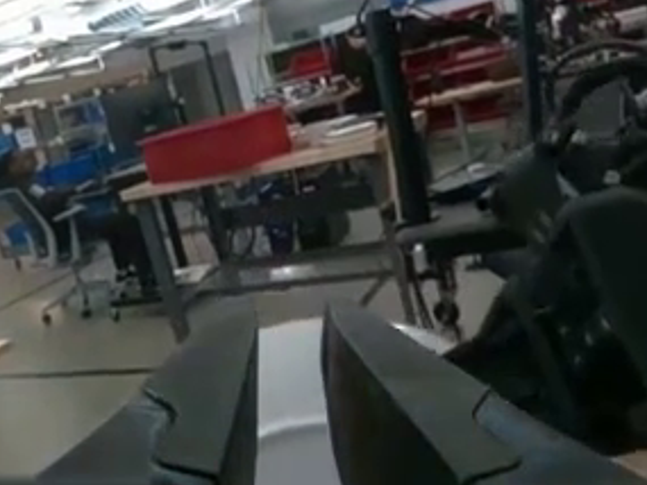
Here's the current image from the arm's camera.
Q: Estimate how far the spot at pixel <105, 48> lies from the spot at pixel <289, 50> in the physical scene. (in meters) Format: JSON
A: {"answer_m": 1.38}
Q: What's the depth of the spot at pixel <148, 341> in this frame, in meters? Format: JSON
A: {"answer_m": 4.22}
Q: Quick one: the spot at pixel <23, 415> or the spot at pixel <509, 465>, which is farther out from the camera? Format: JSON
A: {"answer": "spot at pixel <23, 415>"}
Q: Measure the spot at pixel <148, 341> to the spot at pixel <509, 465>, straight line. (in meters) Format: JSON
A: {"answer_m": 4.32}
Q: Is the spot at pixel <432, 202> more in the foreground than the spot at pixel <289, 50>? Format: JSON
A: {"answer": true}
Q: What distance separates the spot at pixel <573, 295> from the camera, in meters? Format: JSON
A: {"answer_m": 0.24}
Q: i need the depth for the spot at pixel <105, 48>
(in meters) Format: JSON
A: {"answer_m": 5.29}
